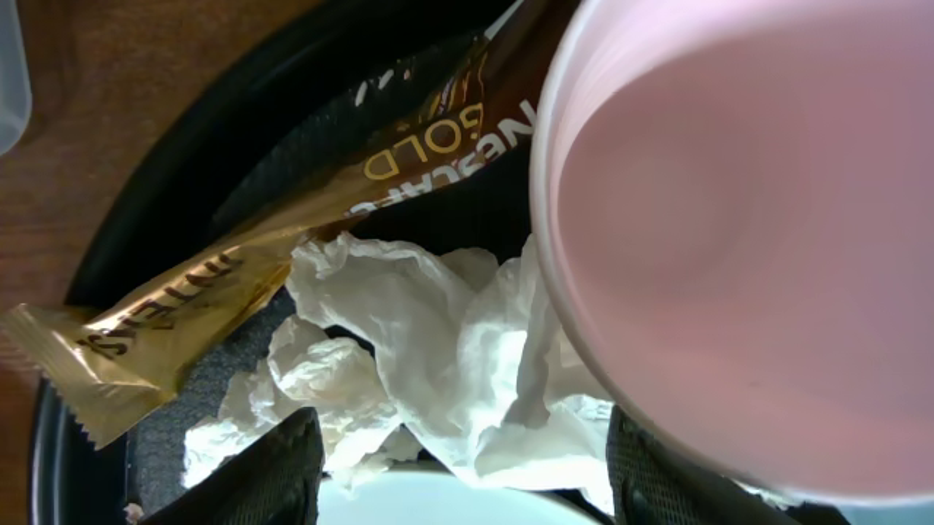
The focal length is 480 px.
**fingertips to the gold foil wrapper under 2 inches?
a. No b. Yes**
a

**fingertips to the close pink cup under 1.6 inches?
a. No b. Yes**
a

